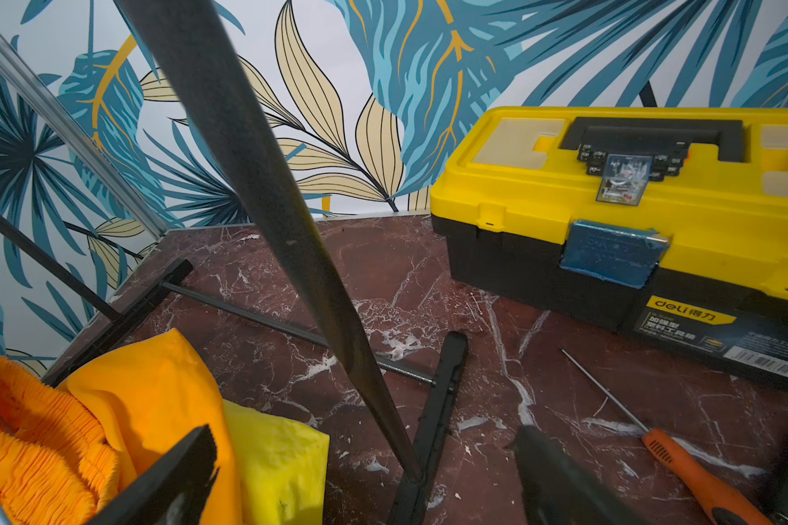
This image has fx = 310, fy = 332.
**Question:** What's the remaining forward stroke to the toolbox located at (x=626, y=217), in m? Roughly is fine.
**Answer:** 0.18 meters

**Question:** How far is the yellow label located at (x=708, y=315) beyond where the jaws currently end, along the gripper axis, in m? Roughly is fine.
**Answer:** 0.16 meters

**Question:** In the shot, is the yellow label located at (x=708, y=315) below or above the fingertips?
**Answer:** above

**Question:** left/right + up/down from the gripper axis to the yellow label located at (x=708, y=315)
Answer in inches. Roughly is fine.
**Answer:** 12 inches to the right; 3 inches down

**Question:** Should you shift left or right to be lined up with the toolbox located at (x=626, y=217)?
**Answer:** right

